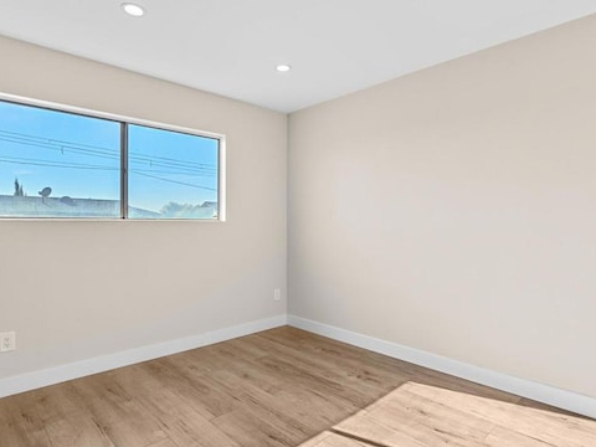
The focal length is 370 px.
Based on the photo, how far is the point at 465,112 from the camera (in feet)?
9.08

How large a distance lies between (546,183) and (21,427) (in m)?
3.50

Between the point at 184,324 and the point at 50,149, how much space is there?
1791mm

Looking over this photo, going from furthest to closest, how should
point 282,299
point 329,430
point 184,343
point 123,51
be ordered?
point 282,299, point 184,343, point 123,51, point 329,430

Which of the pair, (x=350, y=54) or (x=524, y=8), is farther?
(x=350, y=54)

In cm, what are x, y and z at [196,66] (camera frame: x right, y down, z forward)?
(-81, -126, 301)

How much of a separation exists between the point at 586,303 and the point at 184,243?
3.09 meters

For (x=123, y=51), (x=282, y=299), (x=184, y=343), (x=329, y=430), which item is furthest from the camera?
(x=282, y=299)

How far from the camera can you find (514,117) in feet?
8.21

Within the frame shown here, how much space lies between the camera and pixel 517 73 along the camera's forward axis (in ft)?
8.17

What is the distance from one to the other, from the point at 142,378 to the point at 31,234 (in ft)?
4.28

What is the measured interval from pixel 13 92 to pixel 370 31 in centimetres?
245

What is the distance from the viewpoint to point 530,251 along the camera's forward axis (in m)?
2.43

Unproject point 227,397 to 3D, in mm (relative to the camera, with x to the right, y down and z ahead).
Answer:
(-472, 1180, 2530)

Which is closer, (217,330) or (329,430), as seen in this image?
(329,430)

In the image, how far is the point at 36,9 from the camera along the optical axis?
2247 millimetres

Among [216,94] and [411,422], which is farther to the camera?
[216,94]

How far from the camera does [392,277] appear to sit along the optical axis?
3242mm

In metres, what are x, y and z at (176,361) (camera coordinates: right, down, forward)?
(-1.02, 1.17, 3.17)

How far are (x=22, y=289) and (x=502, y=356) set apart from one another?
3.37 m

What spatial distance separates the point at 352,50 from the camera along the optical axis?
8.88ft

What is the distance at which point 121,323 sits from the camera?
308 cm

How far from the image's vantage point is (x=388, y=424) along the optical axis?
2.16 metres
